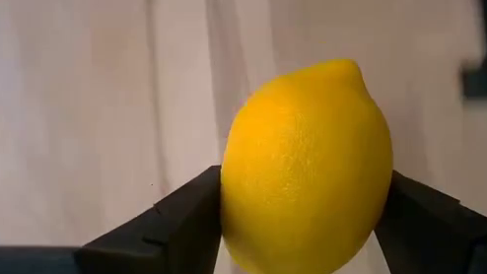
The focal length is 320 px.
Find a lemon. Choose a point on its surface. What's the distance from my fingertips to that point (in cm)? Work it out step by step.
Where the fingertips would meet: at (295, 185), depth ≈ 11.0 cm
Lemon: at (307, 171), depth ≈ 7.7 cm
Ahead = object depth - fingertip depth = 7.7 - 11.0 = -3.3 cm
Right of the fingertips ≈ 0.0 cm
Down from the fingertips ≈ -0.9 cm
Straight-line distance = √(ahead² + right² + down²) = √((-3.3)² + 0.0² + (-0.9)²) = 3.4 cm
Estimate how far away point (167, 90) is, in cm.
23.6
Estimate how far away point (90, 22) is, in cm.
24.8
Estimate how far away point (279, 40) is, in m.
0.227
